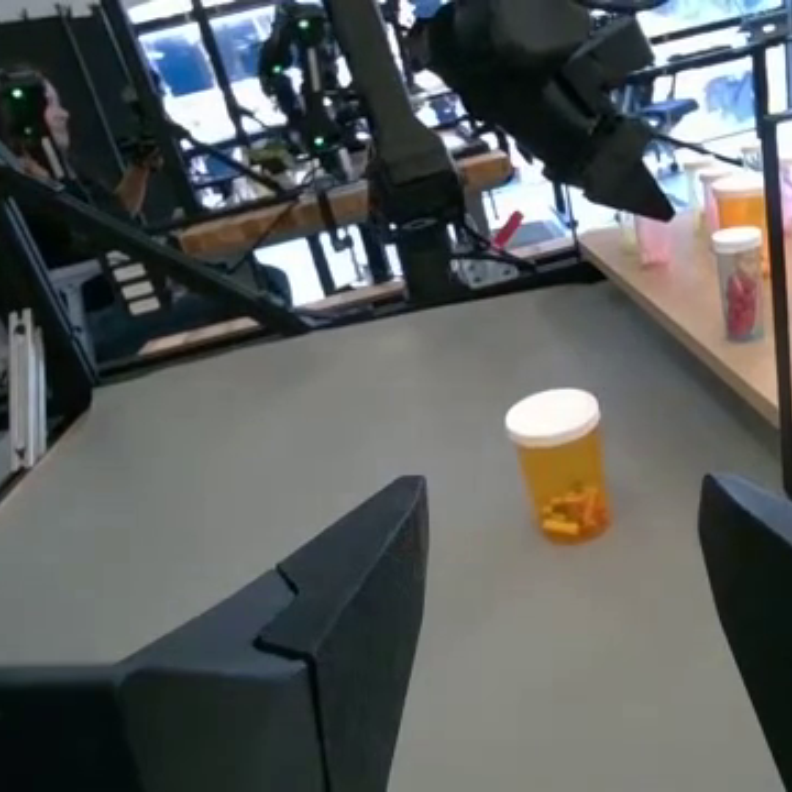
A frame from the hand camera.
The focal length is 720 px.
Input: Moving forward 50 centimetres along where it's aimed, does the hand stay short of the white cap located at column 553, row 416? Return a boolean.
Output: false
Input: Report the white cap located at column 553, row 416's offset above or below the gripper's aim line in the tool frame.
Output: down 7.3 centimetres
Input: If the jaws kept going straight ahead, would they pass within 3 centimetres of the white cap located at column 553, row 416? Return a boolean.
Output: false
